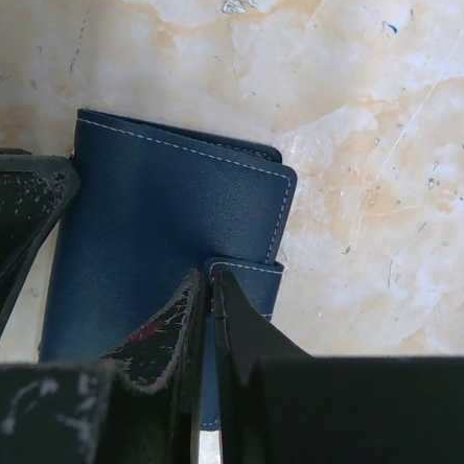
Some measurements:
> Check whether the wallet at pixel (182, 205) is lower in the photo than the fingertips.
no
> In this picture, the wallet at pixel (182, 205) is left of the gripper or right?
left
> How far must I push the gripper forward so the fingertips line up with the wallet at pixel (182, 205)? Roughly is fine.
about 2 centimetres
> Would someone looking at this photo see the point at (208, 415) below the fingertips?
yes
